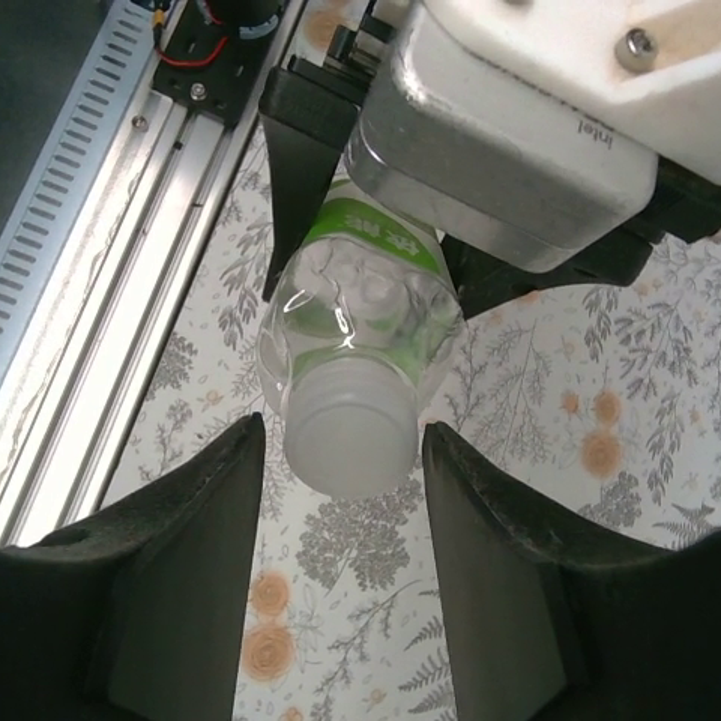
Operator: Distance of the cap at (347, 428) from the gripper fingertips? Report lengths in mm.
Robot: ~16 mm
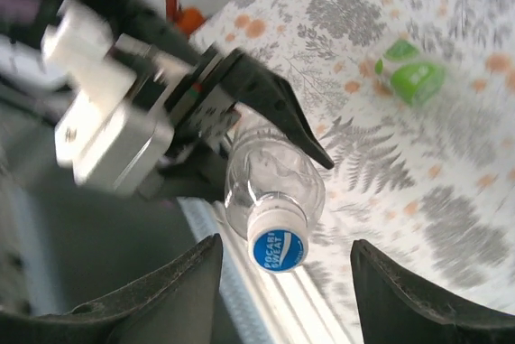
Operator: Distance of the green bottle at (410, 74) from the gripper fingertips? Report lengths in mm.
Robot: ~390 mm
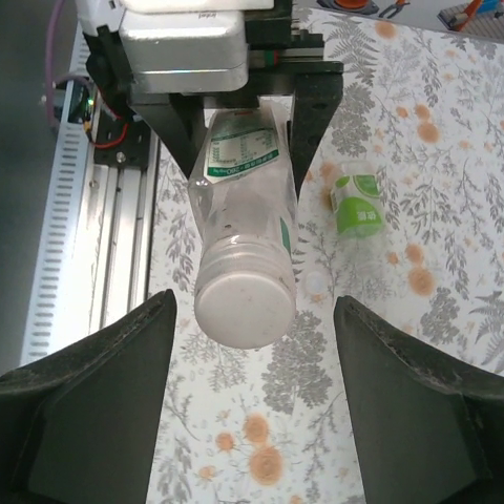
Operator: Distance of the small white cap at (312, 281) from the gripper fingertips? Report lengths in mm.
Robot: ~418 mm
